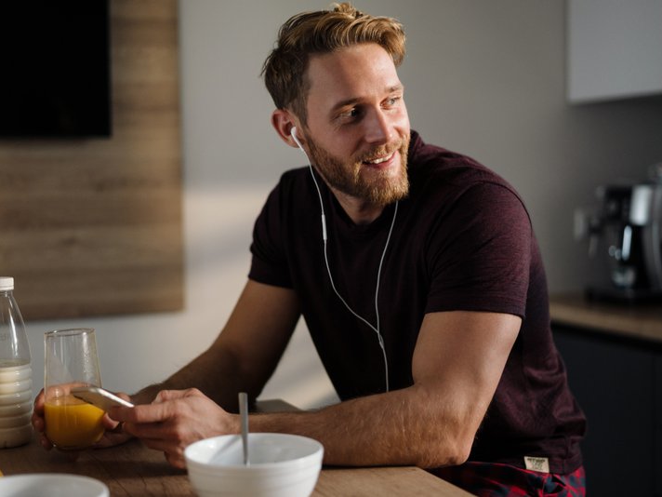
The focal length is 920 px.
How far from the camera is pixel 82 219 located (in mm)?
2871

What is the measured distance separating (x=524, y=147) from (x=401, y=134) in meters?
1.86

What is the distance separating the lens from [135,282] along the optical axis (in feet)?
9.67

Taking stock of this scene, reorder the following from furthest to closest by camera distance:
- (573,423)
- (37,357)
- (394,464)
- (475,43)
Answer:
(475,43) → (37,357) → (573,423) → (394,464)

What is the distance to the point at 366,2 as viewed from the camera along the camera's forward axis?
3.14 meters

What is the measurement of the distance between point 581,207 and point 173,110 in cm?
162

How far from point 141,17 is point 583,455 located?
6.41 feet

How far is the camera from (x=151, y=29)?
2886 millimetres

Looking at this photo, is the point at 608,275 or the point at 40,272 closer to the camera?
the point at 40,272

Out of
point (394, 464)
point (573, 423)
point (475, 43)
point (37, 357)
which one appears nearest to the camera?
point (394, 464)

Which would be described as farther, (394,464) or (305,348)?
(305,348)

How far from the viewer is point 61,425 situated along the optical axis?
126cm

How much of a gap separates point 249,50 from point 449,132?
786mm

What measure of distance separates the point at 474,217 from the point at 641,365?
1.38 metres

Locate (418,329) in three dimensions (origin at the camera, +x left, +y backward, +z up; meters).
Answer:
(-0.16, -1.65, -0.14)

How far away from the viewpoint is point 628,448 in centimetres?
275

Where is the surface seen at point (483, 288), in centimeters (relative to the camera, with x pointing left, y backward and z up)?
(-24, -143, -6)

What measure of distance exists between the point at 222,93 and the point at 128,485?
200 centimetres

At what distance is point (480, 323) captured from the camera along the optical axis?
1.40m

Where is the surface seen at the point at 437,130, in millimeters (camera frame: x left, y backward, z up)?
(-379, -3291, 419)

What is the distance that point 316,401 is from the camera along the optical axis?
3.16 meters

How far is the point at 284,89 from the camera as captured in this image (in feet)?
6.21

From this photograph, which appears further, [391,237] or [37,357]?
[37,357]
